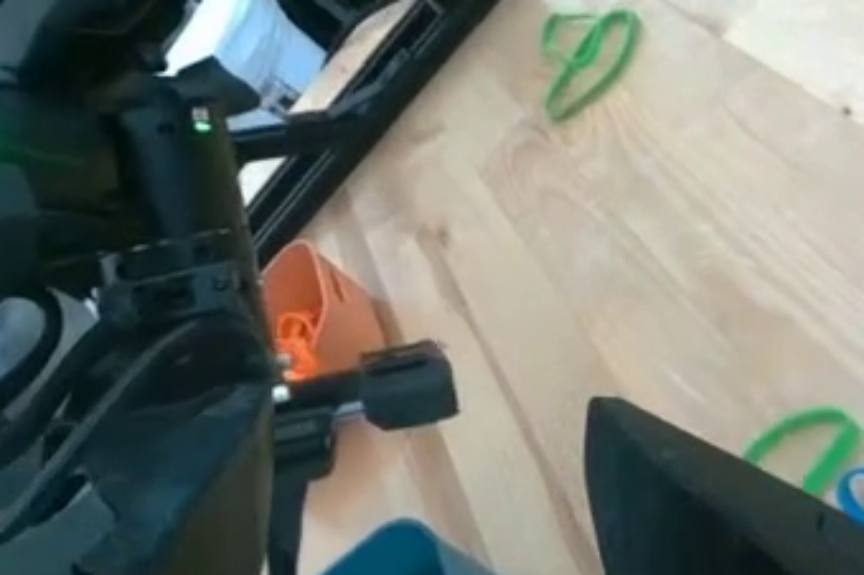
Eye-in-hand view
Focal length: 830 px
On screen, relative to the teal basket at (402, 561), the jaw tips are higher.
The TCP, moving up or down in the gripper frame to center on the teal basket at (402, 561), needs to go 170 mm down.
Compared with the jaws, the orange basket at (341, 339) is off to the left.
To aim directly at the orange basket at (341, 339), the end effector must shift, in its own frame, down.
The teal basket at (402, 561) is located 248 mm from the end effector's fingertips.
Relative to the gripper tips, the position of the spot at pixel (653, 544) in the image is lower.
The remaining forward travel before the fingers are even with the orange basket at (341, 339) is 333 mm.
